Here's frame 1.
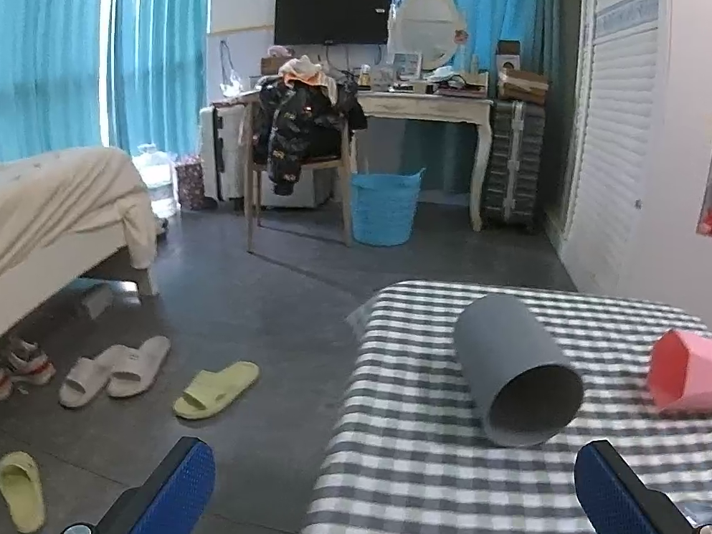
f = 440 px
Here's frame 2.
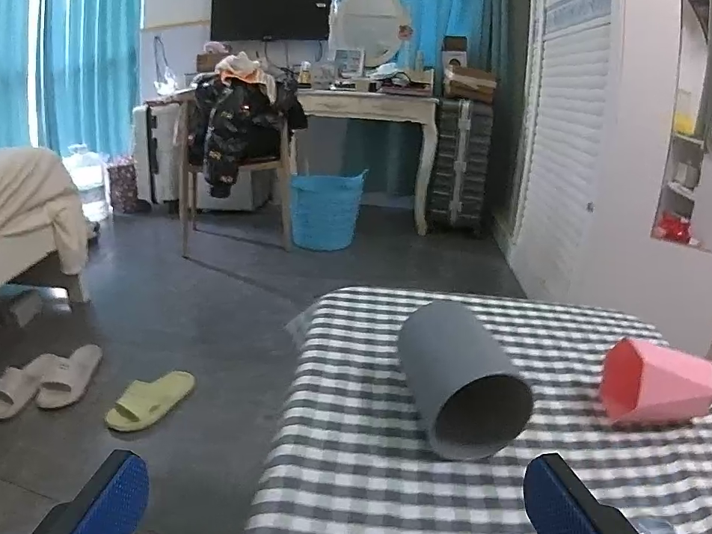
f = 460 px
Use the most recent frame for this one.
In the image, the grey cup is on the right.
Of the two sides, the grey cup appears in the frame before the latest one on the right.
